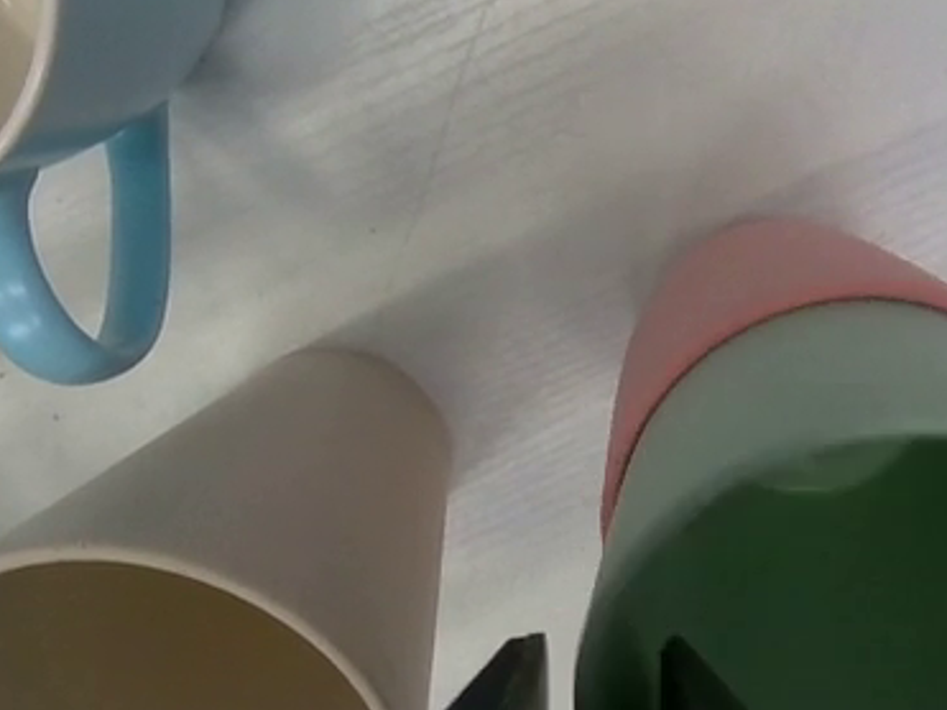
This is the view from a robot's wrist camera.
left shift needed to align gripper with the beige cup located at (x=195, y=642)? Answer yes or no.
yes

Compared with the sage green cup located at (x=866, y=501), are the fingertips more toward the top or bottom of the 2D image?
bottom

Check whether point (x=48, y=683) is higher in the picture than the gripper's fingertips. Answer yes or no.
no

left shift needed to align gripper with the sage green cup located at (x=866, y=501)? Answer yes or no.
no

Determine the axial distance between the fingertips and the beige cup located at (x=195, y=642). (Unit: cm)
3.7 centimeters

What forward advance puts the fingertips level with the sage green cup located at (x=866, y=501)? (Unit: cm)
5.5 centimeters

